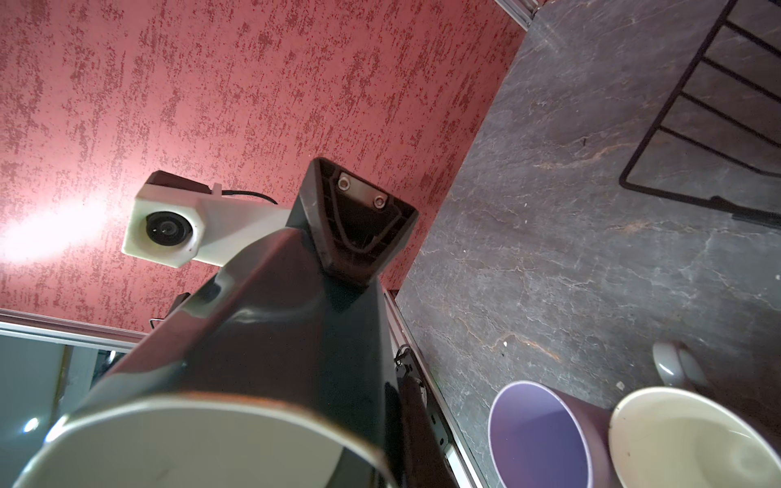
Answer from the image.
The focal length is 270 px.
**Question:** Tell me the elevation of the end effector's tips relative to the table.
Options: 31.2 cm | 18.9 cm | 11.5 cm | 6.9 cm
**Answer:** 31.2 cm

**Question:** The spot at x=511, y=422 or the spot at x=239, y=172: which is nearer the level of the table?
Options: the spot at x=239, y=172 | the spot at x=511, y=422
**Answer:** the spot at x=511, y=422

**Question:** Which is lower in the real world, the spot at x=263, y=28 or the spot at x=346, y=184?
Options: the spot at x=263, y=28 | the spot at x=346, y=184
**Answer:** the spot at x=346, y=184

